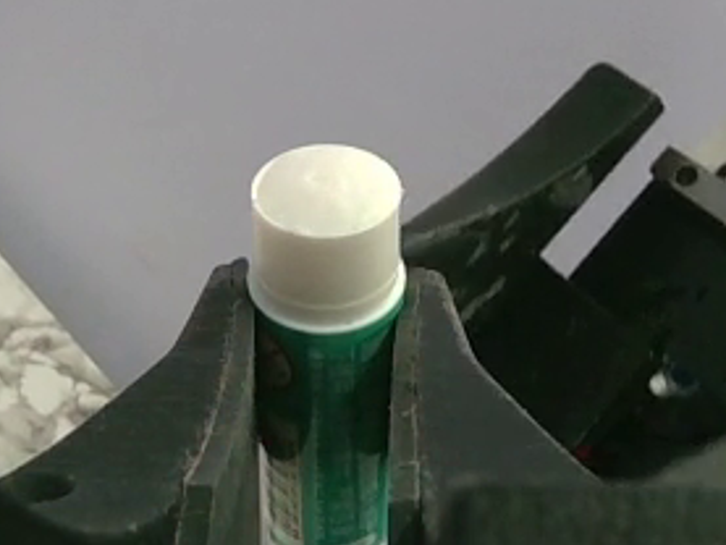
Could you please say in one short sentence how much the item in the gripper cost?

I'm afraid I can't tell its price from the photo.

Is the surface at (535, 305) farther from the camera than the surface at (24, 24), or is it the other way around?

The surface at (24, 24).

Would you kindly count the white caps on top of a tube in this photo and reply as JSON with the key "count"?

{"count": 1}

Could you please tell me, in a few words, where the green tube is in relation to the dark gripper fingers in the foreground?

Between the two gripper fingers

